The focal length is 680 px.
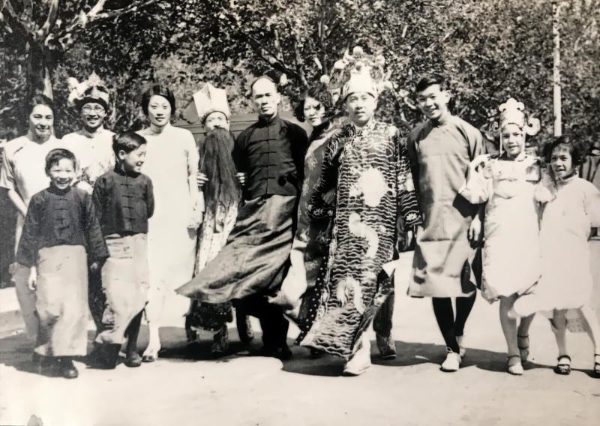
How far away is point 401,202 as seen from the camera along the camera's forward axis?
176 inches

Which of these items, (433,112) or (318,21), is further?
(318,21)

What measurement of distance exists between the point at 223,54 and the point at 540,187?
119 inches

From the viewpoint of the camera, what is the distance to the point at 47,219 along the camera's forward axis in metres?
4.44

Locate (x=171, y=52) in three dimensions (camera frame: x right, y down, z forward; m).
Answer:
(-1.11, -1.39, 5.87)

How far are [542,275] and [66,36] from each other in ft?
13.1

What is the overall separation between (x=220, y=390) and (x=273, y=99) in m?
2.10

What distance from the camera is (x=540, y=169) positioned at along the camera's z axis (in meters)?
4.35

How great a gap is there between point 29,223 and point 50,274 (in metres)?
0.36

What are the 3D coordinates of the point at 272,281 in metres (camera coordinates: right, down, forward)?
(-0.20, 0.49, 4.83)

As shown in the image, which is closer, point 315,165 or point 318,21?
point 315,165

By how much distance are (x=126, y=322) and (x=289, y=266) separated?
1.20 metres

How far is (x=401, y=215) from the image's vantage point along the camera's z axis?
449cm

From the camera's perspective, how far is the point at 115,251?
15.5 feet

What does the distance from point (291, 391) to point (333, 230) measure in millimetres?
1105

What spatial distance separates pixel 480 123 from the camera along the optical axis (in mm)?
4941

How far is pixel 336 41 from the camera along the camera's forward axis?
5.84m

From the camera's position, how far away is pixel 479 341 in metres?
4.84

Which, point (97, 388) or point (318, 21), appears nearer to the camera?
point (97, 388)

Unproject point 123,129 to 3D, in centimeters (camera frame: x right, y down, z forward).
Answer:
(-149, -70, 571)

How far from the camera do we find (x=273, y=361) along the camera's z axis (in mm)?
4797
